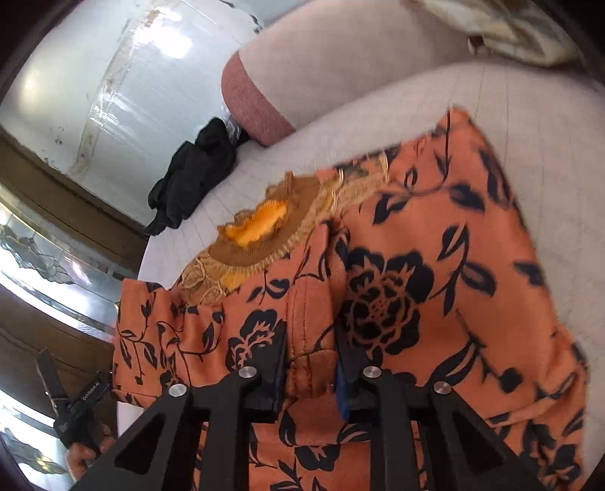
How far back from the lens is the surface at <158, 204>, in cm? 51.5 centimetres
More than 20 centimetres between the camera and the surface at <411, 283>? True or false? false
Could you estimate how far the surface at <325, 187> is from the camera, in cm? 21.3 centimetres
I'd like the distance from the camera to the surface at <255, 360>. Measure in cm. 8.9 centimetres
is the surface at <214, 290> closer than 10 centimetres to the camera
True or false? false
